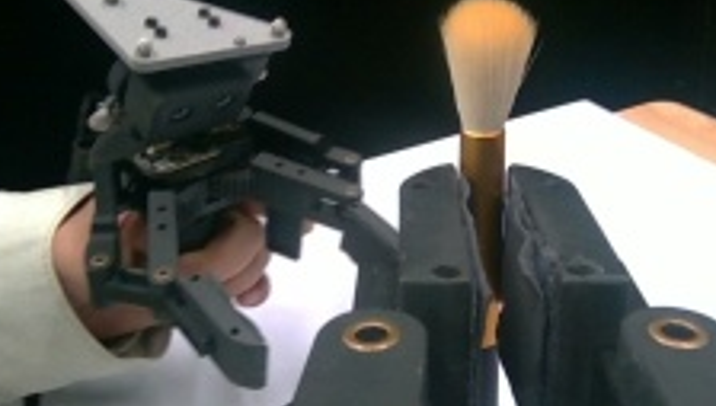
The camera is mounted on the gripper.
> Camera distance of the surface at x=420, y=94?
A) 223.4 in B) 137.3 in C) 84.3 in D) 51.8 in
D
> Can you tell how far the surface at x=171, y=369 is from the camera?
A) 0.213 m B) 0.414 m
B
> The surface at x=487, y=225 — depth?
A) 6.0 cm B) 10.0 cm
B
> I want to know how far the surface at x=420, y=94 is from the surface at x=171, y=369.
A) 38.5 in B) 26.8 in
A
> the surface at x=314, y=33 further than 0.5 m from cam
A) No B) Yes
B
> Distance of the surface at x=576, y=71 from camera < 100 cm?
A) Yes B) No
B
